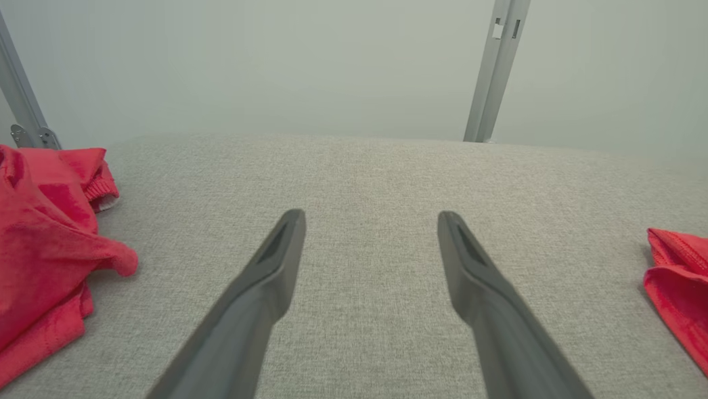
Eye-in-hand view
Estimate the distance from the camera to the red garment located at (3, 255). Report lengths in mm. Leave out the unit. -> 161
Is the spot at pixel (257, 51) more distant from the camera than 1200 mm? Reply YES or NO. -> NO
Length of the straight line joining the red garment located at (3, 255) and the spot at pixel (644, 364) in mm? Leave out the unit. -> 359
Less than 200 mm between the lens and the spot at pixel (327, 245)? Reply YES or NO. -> NO
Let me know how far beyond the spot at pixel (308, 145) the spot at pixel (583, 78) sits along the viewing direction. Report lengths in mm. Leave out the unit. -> 289
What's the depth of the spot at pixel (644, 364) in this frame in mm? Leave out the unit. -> 185
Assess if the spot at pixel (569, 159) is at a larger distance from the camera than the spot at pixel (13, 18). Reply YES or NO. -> NO
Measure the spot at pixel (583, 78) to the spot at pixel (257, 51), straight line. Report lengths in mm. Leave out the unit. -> 699
